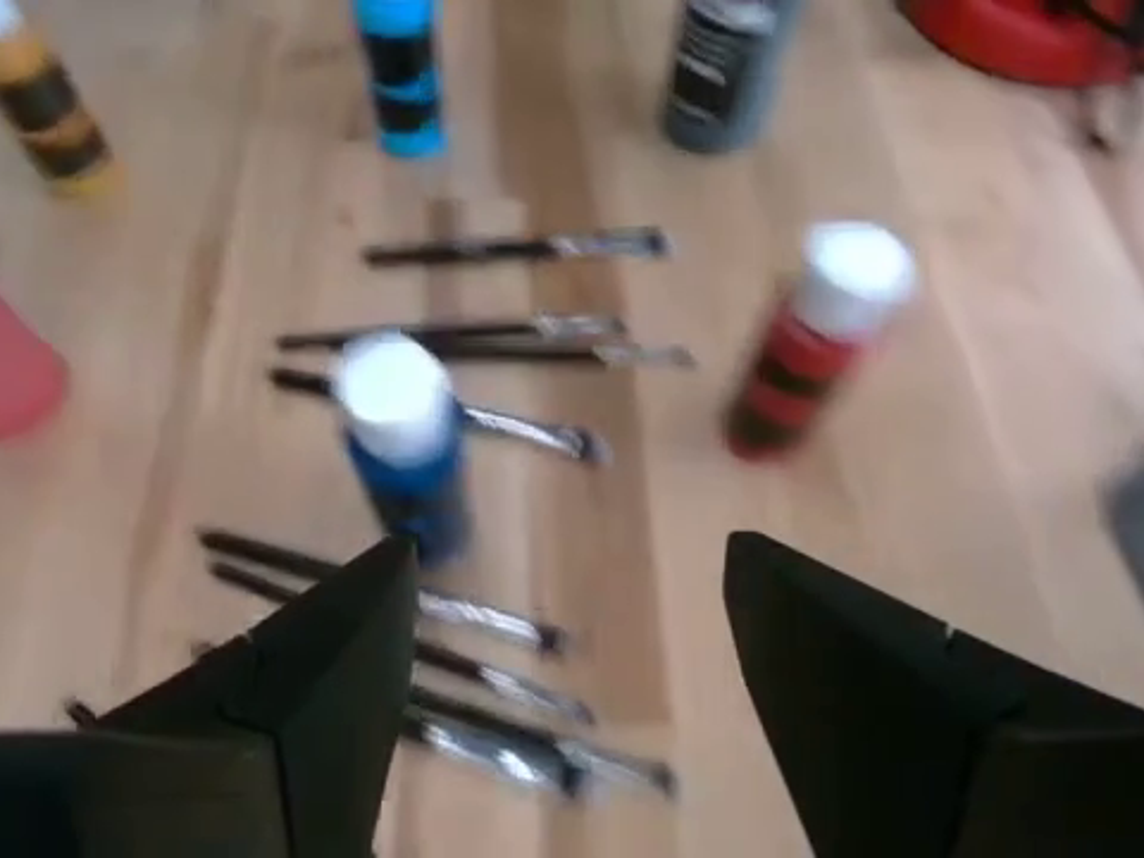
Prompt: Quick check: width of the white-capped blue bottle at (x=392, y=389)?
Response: 29 mm

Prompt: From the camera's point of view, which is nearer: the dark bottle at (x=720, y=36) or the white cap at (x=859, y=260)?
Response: the white cap

